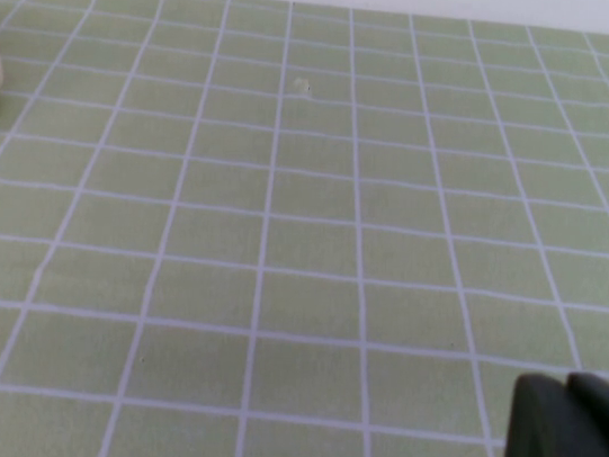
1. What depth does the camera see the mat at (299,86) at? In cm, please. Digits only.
46.5
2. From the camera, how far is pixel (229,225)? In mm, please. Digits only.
353
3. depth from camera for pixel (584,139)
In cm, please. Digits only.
46.8
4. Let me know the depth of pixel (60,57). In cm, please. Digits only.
44.4
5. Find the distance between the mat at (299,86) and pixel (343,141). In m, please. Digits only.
0.064
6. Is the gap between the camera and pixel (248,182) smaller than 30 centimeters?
No
